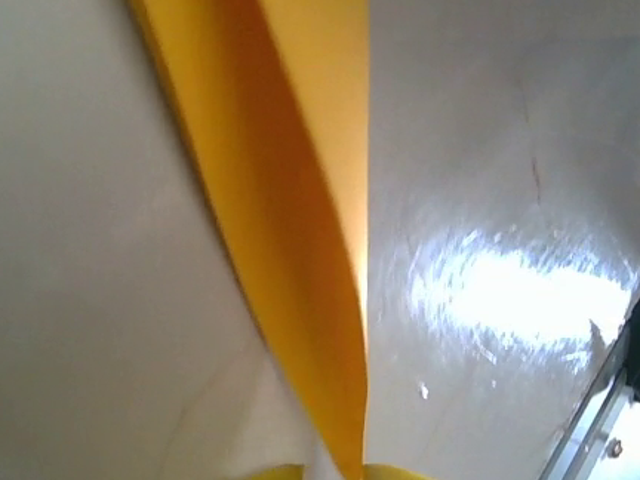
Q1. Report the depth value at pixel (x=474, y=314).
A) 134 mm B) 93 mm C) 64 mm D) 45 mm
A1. A

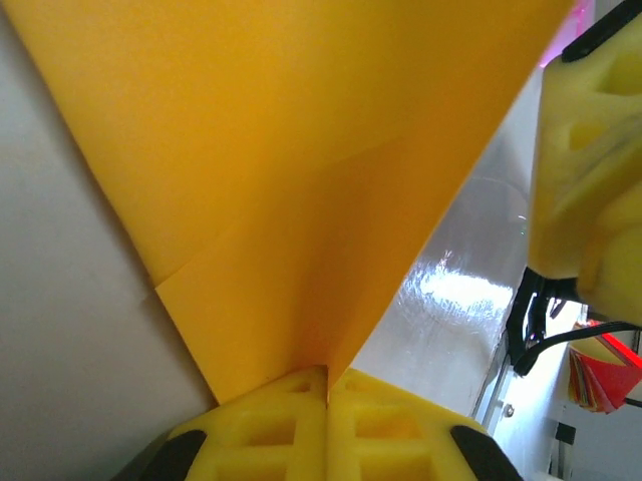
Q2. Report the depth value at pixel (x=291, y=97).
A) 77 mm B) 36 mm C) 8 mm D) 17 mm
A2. A

